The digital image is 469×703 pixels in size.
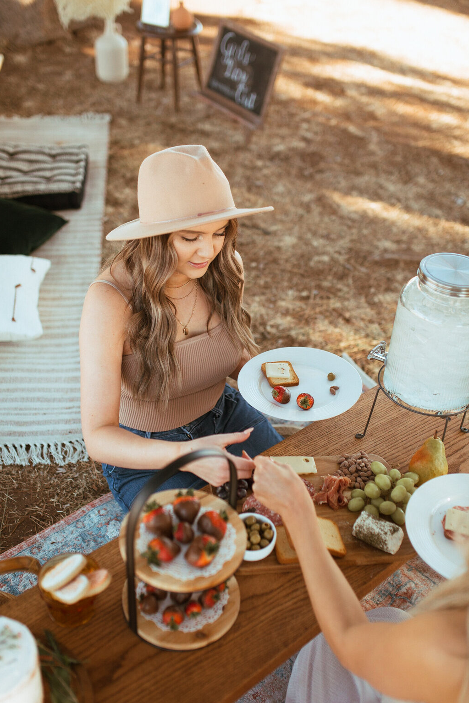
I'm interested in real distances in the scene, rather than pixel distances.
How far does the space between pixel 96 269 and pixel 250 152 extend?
7.08 feet

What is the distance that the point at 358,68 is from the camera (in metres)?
6.99

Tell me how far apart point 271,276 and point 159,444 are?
2.49 meters

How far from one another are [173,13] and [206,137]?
1.07 metres

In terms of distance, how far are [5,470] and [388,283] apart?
2.64 meters

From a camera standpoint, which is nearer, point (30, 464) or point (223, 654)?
point (223, 654)

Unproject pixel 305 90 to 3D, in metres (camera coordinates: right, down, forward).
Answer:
(0.74, -2.71, 6.37)

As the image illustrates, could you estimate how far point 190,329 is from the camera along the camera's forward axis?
206 centimetres

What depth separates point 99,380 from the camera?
1746mm

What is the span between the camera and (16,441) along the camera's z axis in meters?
2.69

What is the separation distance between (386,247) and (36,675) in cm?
386

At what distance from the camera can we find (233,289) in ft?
6.85

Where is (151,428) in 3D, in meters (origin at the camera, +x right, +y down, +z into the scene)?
(-0.28, 0.26, 2.02)

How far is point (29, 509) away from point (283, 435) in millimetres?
1174

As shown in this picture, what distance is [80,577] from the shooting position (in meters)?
1.21

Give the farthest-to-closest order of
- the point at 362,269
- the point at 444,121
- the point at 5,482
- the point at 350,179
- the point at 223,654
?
the point at 444,121, the point at 350,179, the point at 362,269, the point at 5,482, the point at 223,654

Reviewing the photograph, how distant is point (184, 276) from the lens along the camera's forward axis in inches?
76.5

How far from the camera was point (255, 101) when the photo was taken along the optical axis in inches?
195

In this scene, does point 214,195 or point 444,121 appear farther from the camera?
point 444,121

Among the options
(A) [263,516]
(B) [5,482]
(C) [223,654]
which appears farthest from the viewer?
(B) [5,482]

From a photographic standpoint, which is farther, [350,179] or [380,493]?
[350,179]

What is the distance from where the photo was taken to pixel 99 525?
2.38 meters

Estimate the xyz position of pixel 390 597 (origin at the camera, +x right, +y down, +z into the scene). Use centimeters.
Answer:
(57, 90, 220)
